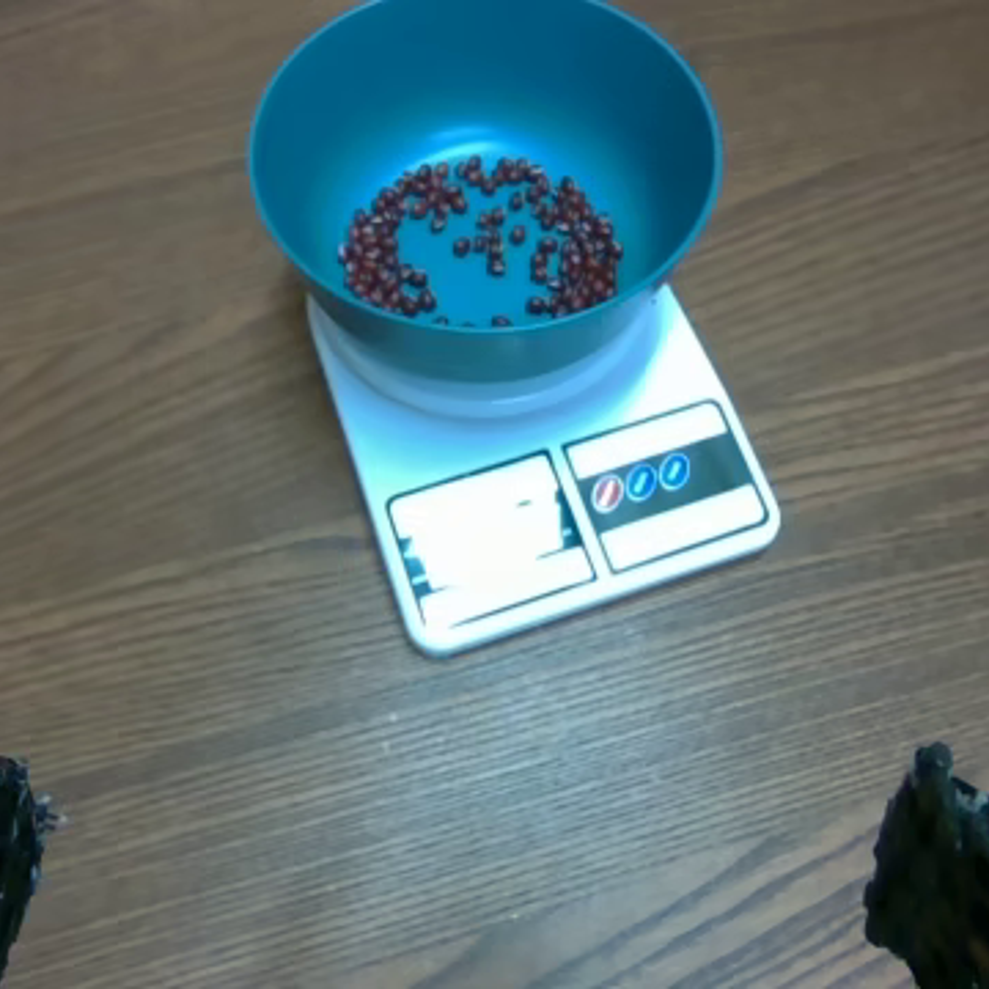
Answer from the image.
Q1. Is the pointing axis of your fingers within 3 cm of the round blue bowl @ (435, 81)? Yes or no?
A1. no

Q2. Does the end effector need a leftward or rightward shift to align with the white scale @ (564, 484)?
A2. right

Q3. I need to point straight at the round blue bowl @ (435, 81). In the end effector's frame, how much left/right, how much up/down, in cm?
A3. 1.6 left, then 6.4 up

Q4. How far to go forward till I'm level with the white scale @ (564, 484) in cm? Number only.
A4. 24.5

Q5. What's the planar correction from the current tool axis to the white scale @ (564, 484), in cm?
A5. 3.6 right, then 7.8 down

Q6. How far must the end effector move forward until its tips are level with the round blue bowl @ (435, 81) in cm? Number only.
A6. 34.0

